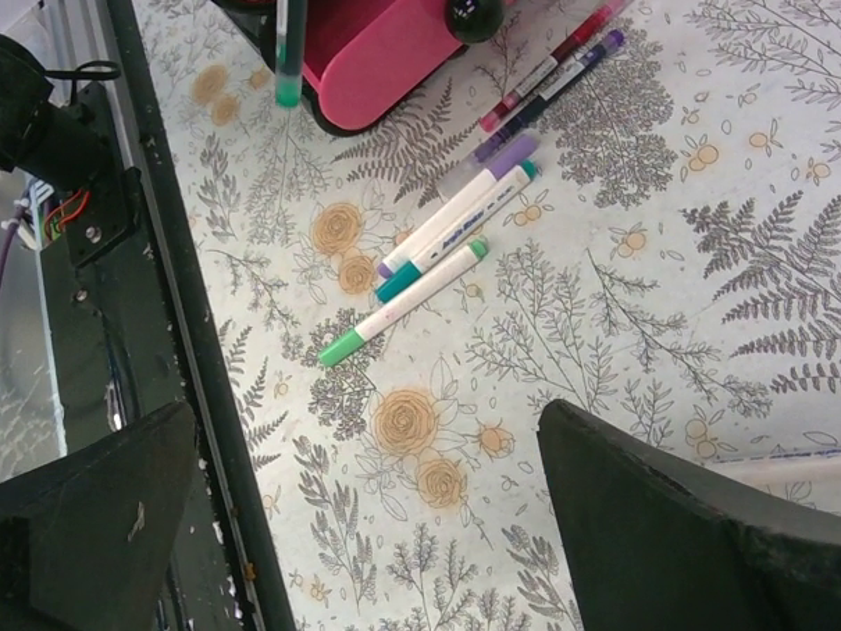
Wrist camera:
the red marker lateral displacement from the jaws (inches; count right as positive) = 4.1
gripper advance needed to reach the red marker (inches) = 11.3
